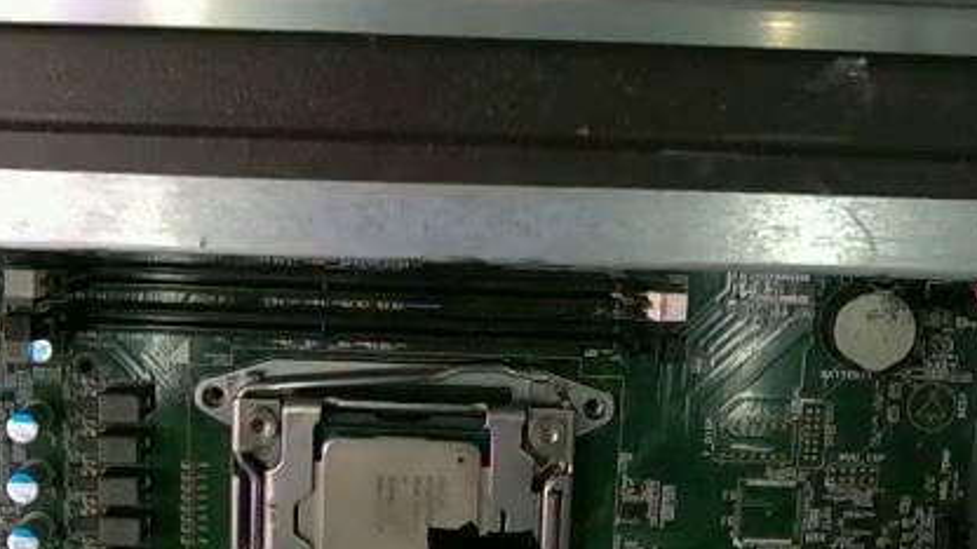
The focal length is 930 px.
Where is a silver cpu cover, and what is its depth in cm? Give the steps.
Location: (360, 458)
Opposite edges: (233, 509), (569, 509)
Apparent span = 569 - 233 = 336 px
True span ≈ 8.2 cm
Depth = focal length · true span / apparent span = 930 · 8.2 / 336 = 22.7 cm
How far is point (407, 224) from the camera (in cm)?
7.7
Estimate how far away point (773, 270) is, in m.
0.078
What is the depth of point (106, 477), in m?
0.225
